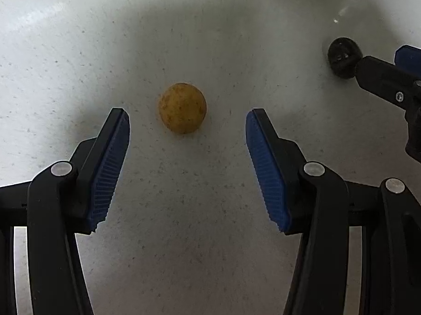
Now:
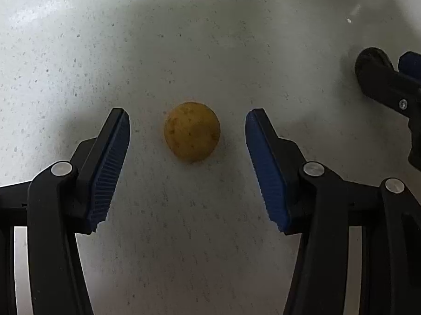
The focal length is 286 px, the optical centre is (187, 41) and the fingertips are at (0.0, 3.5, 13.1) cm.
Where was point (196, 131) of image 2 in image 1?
[186, 106]
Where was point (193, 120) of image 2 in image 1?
[183, 97]
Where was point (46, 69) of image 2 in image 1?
[55, 61]
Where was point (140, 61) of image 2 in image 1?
[138, 52]
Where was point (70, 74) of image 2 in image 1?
[76, 65]
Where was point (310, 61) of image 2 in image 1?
[288, 52]
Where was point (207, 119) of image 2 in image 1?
[195, 96]
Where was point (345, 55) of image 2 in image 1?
[321, 46]
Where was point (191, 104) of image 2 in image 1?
[181, 84]
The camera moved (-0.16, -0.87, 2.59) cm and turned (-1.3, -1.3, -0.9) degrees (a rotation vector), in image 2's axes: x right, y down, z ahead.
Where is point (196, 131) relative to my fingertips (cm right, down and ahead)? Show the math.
Same point in image 1: (186, 106)
Lens distortion: too large to triangulate
Depth ≈ 12.0 cm
Right of the camera = (x - centre x) × depth / focal length = (196 - 187) × 12.0 / 286 = 0.4 cm
Down from the camera = (y - centre y) × depth / focal length = (131 - 41) × 12.0 / 286 = 3.8 cm
From the fingertips = (right, down, depth) - fingertips = (0.4, 3.8, 12.0) - (0.0, 3.5, 13.1) = (0.4, 0.3, -1.1) cm
Is that point where the fingertips would close? yes
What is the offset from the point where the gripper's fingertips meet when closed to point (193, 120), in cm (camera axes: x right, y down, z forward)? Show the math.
Same point in image 1: (183, 97)
Lens distortion: small
Without the rotation = (183, 97) rotated by (1.3, 1.3, 0.9) degrees = (189, 90)
Disparity in y = 90 - 120 = -30 px
Pixels from centre = 90 - 41 = 49 px
Depth = (focal length × move down - pixels from centre × move ahead) / disparity = (286 × (-0.87) - 49 × 2.59) / (-30) = (-248.82 - 126.91) / (-30) = -375.73 / (-30) = 12.5 cm
Right of the camera ≈ 0.3 cm
Down from the camera ≈ 3.6 cm
From the fingertips = (right, down, depth) - fingertips = (0.3, 3.6, 12.5) - (0.0, 3.5, 13.1) = (0.3, 0.1, -0.6) cm
Is that point where the fingertips would close? yes
